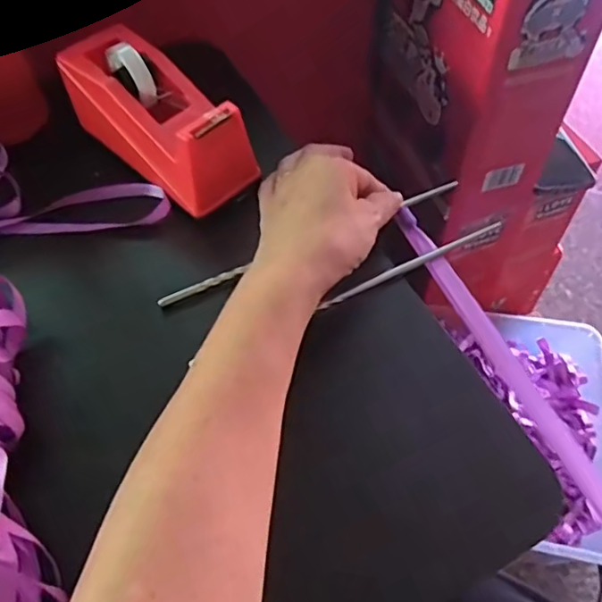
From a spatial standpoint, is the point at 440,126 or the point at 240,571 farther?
the point at 440,126

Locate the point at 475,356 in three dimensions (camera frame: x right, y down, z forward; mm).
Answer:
(224, 71, 742)

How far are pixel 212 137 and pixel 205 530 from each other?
0.24 meters

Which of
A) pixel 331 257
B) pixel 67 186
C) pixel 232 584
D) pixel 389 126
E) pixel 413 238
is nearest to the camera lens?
pixel 232 584

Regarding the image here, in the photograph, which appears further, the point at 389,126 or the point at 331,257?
the point at 389,126

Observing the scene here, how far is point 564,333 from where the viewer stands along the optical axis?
30.72 inches

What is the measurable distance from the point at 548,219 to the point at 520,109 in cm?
25.2

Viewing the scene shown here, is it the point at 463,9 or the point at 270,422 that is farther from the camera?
the point at 463,9

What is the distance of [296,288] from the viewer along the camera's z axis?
11.77 inches

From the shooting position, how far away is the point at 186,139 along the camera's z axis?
35.9 cm

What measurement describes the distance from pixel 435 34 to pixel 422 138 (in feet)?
0.37

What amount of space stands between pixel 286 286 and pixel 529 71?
0.35 m

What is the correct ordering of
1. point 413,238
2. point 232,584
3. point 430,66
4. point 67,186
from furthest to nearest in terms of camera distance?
point 430,66
point 67,186
point 413,238
point 232,584

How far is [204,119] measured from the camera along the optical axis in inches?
14.40

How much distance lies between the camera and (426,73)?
23.24 inches

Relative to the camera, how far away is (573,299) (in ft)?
4.28

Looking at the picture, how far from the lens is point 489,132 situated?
550 millimetres

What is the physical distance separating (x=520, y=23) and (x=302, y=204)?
0.27 meters

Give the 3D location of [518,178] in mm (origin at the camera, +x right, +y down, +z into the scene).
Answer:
(232, -131, 618)

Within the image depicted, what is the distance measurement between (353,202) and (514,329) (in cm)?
53.9

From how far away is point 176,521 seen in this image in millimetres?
223

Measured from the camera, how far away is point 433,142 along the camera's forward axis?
2.028 feet

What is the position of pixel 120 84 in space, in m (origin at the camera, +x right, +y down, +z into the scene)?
(-0.123, -0.147, 0.393)
